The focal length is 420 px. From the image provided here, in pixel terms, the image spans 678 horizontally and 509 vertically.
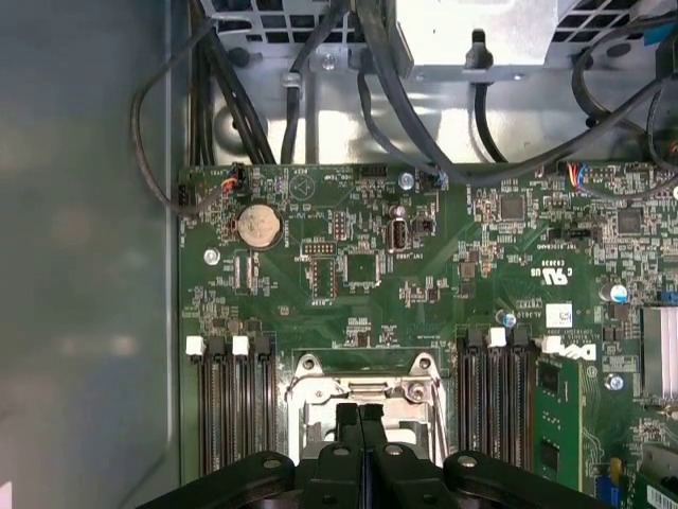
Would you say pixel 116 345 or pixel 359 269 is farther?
pixel 359 269

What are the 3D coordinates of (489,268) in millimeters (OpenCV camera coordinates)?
(74, 5, 204)

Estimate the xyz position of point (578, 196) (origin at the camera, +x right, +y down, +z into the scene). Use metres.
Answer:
(0.119, -0.031, 0.205)

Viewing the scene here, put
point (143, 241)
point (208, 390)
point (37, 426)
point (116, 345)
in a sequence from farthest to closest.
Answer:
point (208, 390), point (143, 241), point (116, 345), point (37, 426)

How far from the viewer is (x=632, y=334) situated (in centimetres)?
20.4

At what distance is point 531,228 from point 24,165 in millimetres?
201

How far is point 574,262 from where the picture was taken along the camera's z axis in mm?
204

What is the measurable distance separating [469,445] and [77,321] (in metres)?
0.176

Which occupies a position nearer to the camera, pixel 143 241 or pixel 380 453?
pixel 380 453

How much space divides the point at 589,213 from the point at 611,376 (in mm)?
80

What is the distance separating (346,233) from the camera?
204mm

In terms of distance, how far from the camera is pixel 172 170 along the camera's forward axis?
199 millimetres

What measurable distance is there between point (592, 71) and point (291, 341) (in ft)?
0.692

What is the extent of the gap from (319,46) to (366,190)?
0.258 ft

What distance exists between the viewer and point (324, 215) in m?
0.204

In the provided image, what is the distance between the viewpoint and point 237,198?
0.204 metres

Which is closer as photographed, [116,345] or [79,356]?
[79,356]

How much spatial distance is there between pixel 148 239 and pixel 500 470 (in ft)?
0.506

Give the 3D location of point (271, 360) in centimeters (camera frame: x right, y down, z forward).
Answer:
(-3.1, 4.8, 20.1)

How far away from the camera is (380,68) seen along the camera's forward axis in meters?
0.137

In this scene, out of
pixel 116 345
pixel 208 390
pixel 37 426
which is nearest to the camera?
pixel 37 426

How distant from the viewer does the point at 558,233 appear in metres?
0.202

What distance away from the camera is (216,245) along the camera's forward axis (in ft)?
0.668
